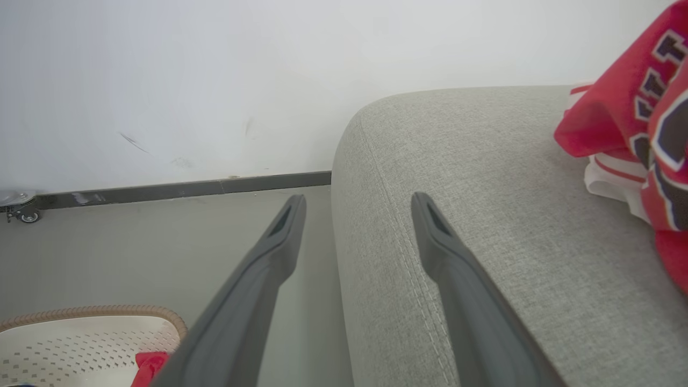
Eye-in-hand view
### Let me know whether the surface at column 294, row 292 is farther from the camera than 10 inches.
yes

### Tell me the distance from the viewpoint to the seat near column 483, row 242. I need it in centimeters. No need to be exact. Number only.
19

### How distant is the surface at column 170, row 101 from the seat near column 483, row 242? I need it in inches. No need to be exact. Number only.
27

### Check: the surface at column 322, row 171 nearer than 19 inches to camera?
no

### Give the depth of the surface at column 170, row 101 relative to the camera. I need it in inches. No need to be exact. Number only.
23

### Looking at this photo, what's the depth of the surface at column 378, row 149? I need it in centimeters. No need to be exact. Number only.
30

